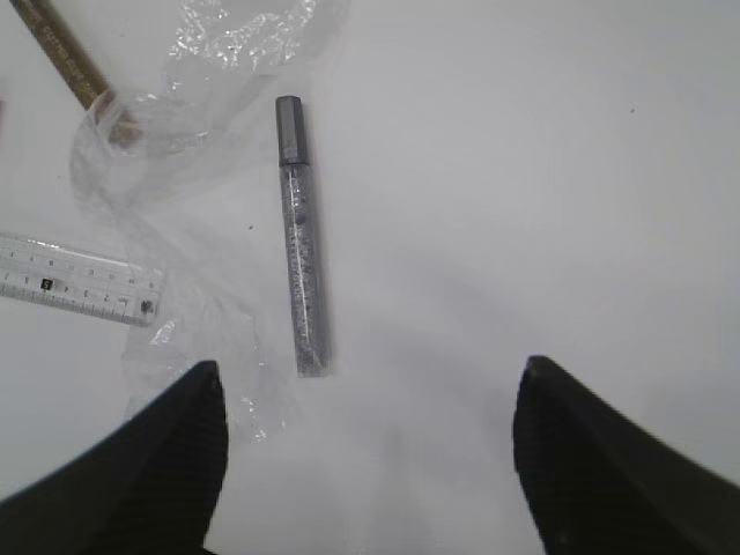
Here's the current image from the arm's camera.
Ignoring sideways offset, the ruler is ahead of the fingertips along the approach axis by 15.4 cm.
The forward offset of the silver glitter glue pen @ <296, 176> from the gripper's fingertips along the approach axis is 15.3 cm.
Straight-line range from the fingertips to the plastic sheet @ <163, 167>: 20.0 cm.
